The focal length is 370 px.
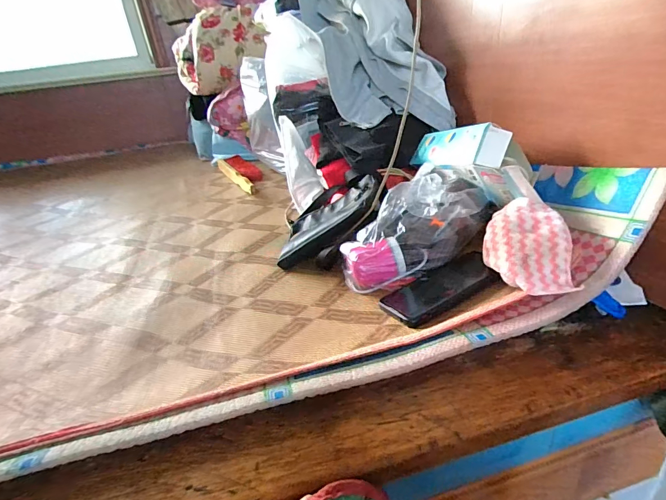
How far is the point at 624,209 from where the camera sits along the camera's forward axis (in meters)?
0.41

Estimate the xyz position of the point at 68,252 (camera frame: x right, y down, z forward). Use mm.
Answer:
(-575, 6, 805)

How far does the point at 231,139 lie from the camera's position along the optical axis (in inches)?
50.54

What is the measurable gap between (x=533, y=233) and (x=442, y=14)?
52.3cm

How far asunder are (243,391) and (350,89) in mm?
645

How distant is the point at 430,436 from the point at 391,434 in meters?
0.03

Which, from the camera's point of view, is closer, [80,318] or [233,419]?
[233,419]

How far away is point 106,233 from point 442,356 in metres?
0.84

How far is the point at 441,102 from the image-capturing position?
2.329 feet

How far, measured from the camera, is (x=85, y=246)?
0.80 m

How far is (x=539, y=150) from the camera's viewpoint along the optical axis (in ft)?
1.81

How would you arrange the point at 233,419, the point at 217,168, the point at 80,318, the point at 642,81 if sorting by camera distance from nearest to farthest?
the point at 233,419 < the point at 642,81 < the point at 80,318 < the point at 217,168

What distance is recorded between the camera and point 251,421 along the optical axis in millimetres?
343

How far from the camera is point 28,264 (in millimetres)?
811

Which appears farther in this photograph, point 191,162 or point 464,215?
point 191,162

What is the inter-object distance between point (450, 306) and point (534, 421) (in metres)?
0.15

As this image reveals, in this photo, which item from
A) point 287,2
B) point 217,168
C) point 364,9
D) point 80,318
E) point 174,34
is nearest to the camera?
point 80,318

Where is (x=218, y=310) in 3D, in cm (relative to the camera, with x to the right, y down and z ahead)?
(-16.9, 8.9, 54.6)

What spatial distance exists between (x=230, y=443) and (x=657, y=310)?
47.0cm

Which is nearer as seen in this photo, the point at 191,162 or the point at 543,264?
the point at 543,264

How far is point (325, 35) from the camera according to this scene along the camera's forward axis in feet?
2.63

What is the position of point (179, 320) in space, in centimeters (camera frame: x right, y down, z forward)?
(-22.1, 10.1, 53.4)

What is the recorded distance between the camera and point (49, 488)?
0.31 m
